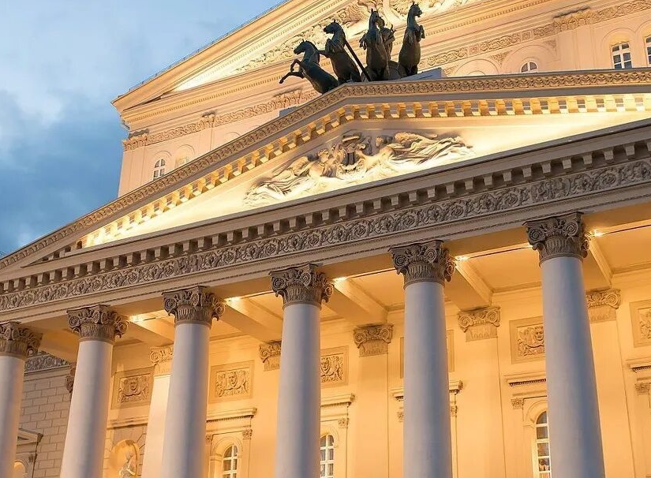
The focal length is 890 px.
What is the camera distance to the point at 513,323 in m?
25.1

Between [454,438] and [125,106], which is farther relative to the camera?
[125,106]

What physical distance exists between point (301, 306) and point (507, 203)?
18.6 ft

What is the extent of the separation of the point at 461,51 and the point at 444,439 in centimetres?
1670

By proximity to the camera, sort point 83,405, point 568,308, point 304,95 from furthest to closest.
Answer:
1. point 304,95
2. point 83,405
3. point 568,308

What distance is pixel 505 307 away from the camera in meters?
25.4

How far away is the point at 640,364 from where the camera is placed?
2268 cm

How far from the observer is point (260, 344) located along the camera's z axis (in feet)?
93.9

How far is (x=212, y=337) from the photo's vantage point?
2949cm

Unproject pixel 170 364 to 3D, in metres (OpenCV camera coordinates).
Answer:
(-4.87, 3.98, 28.54)

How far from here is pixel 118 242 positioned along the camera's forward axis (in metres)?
25.6

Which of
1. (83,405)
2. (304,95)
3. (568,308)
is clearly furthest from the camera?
(304,95)

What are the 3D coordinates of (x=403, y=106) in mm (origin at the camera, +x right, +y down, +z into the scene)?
(2014, -3387, 23030)

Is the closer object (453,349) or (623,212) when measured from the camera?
(623,212)

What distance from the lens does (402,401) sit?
79.2 ft

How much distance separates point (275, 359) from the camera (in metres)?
28.1

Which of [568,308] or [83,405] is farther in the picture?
[83,405]

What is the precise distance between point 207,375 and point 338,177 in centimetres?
642

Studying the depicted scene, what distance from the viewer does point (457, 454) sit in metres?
24.3

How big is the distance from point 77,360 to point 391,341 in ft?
29.3

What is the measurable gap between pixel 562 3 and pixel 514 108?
10491mm

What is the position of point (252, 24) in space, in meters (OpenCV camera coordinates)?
(-2.81, -8.39, 35.85)

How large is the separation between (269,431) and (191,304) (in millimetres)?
5753
